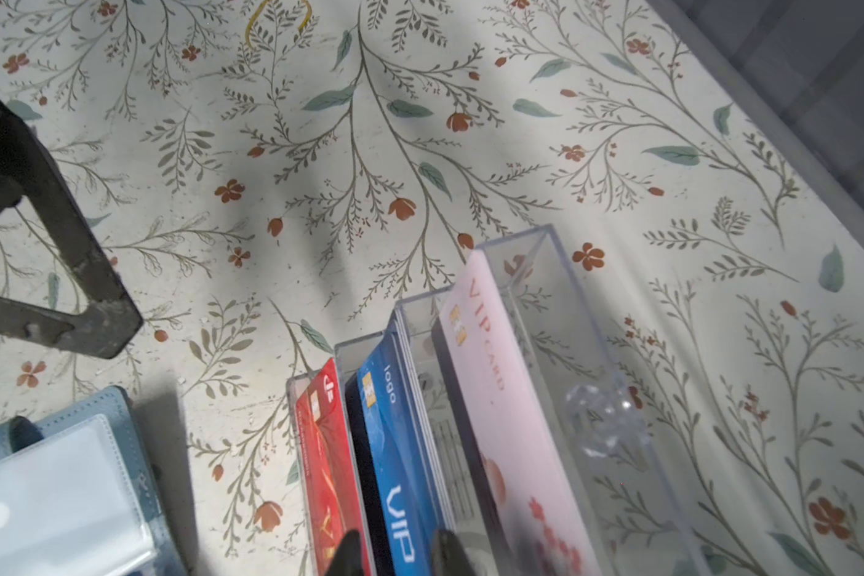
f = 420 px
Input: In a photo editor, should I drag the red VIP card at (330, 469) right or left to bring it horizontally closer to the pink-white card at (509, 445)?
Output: right
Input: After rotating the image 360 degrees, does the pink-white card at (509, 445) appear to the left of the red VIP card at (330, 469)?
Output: no
